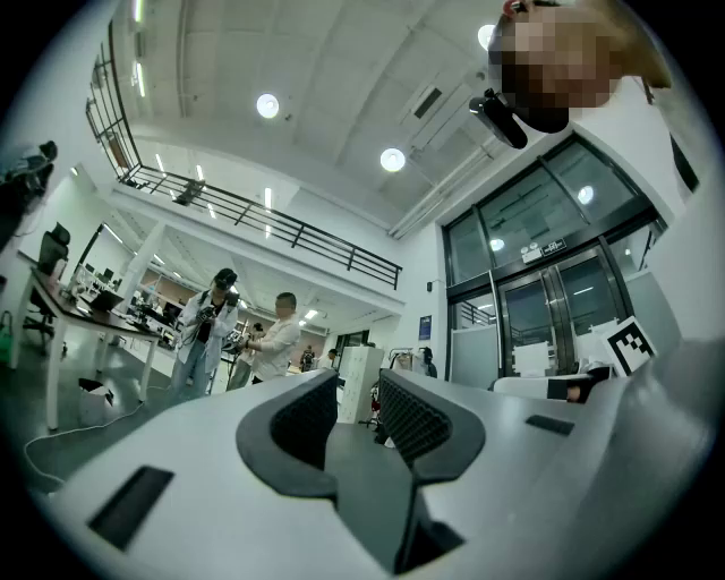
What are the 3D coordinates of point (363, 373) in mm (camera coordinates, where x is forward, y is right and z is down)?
(3515, 51, 1890)

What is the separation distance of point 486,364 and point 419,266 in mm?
2426

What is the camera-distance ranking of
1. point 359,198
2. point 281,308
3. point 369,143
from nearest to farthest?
1. point 281,308
2. point 369,143
3. point 359,198

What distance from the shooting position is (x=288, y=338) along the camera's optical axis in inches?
57.10

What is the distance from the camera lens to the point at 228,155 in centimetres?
297.1

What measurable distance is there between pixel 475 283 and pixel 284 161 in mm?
5138

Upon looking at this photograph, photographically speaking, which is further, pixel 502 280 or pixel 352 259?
pixel 352 259

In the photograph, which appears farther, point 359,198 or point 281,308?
point 359,198

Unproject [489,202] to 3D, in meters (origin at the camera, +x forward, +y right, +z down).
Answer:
(2.865, 2.692, -1.771)

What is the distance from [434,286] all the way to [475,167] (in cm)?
254.3

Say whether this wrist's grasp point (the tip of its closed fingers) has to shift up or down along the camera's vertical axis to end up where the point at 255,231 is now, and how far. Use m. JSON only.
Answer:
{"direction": "up", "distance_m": 1.149}

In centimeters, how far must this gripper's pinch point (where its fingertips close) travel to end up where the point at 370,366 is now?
388.8

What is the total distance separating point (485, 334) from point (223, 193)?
568.8 cm

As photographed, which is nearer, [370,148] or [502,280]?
[502,280]

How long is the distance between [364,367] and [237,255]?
3.395m

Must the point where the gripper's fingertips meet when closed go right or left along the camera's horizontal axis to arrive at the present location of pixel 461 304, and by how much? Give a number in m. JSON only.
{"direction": "right", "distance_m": 1.885}

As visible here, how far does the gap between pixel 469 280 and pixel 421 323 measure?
1.186 metres

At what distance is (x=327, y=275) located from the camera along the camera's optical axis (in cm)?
330.0

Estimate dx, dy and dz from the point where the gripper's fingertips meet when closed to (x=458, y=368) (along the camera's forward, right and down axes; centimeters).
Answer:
(236.2, 161.1, 130.9)

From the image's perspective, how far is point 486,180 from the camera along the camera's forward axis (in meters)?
2.564

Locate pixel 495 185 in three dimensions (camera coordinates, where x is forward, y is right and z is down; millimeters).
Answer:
(2572, 2660, -2013)

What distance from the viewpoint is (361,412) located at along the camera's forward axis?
124.00 inches

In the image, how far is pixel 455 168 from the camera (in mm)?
2817

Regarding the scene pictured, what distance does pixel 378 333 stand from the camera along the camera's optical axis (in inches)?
174.27

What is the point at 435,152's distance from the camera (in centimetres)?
294.6

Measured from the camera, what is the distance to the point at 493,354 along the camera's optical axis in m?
2.036

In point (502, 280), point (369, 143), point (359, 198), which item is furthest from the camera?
point (359, 198)
